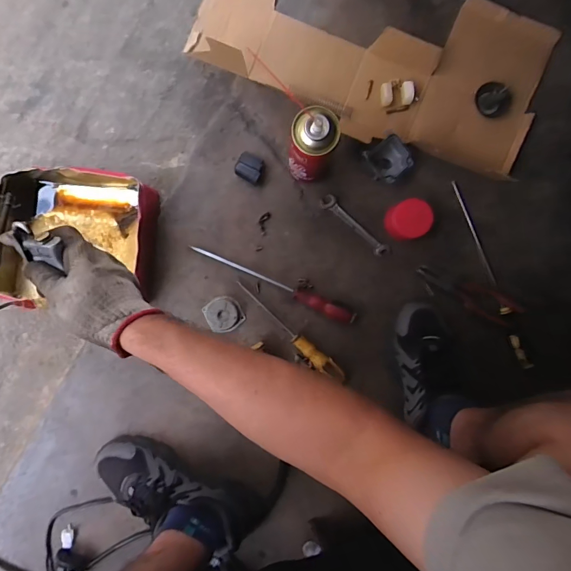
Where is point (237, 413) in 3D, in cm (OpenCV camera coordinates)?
(-4.4, 11.7, 34.4)

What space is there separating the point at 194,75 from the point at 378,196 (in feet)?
1.306

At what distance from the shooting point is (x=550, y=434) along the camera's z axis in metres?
0.273

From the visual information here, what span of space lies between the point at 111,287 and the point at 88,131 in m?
0.487

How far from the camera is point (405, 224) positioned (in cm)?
61.8

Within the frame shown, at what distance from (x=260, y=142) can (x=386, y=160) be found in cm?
22.1

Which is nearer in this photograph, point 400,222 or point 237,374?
point 237,374

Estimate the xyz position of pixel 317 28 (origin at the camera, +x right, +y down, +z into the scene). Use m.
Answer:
(0.054, -0.436, 0.642)

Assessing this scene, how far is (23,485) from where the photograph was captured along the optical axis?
26.76 inches

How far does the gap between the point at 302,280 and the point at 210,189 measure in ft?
0.744

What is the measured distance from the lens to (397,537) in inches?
10.61

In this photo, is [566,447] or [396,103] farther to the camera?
[396,103]

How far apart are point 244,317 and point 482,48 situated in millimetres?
618

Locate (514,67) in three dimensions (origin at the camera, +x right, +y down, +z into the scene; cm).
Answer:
(40.7, -38.6, 67.0)

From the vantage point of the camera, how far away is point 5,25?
73.4 cm

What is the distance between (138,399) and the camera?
0.683 meters

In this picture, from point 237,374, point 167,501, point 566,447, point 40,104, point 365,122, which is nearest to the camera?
point 566,447

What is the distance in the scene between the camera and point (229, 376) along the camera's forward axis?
13.25 inches

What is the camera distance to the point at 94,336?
0.346 m

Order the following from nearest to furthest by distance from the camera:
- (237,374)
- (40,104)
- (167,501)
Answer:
(237,374)
(167,501)
(40,104)

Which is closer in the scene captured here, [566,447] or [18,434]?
[566,447]

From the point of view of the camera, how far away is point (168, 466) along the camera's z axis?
65.5cm

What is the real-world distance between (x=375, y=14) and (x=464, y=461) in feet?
2.317
